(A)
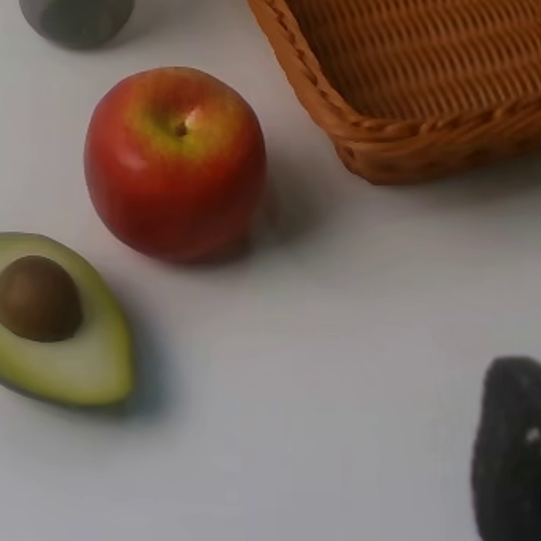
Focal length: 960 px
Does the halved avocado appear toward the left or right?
Left.
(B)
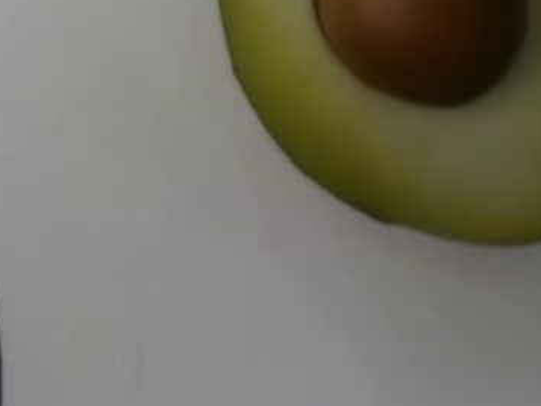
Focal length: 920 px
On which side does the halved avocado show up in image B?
Right.
